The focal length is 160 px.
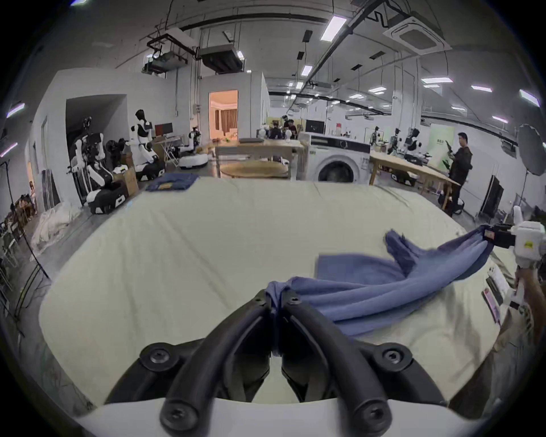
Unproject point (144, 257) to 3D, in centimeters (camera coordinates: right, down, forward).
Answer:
(-35.3, 10.5, 34.3)

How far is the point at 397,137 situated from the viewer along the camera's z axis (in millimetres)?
3737

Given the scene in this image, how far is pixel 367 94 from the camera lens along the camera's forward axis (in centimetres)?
553.2

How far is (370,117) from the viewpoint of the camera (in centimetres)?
574.2

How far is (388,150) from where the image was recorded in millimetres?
4329

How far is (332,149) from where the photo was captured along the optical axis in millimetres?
1223

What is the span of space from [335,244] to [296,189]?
1.434 feet

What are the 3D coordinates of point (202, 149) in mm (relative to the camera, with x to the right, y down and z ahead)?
(-615, -607, 1251)

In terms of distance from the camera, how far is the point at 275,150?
137.2 cm

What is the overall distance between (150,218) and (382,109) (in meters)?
9.717

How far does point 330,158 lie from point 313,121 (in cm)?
681.9

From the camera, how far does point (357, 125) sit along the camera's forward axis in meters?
6.181

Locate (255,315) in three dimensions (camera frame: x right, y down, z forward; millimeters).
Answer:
(-10, 53, 78)

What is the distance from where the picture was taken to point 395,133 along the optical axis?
12.645ft

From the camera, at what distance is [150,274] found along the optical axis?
0.993 feet

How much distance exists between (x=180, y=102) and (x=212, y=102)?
1.420 metres

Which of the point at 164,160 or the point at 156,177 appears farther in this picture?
the point at 164,160

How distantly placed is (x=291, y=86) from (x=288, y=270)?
8874mm

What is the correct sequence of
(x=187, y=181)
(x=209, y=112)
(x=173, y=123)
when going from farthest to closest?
(x=209, y=112) > (x=173, y=123) > (x=187, y=181)

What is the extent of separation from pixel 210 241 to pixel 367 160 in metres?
1.453

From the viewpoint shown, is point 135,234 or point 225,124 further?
point 225,124

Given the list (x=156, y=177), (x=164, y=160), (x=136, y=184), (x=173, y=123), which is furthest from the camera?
(x=173, y=123)

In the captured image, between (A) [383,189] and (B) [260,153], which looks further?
(B) [260,153]
